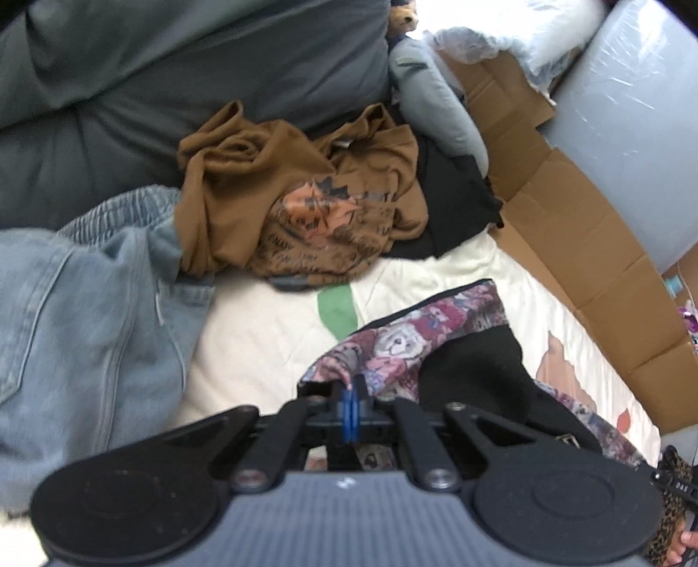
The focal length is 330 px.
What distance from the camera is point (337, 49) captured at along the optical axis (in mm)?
322

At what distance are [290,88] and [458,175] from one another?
0.853ft

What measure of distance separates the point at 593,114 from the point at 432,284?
523 millimetres

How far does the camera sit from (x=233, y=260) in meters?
0.305

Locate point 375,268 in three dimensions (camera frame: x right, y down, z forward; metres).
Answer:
(0.034, -0.054, 0.403)

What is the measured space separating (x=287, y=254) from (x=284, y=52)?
25.5 centimetres

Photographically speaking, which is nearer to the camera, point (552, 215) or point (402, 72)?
point (402, 72)

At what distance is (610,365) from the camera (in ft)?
1.674

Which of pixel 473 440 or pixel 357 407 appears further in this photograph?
pixel 357 407

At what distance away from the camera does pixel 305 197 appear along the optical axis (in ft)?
1.150

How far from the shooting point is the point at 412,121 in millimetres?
416

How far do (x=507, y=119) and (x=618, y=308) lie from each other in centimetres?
45.3

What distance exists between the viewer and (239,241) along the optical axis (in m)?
0.307

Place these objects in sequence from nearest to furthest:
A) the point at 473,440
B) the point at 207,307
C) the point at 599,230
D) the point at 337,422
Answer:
the point at 473,440, the point at 337,422, the point at 207,307, the point at 599,230

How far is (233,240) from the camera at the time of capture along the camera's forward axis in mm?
304

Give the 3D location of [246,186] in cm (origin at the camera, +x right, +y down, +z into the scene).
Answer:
(-10.9, -13.3, 31.7)

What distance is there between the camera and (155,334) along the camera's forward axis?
0.223 metres

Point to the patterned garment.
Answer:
[418,336]
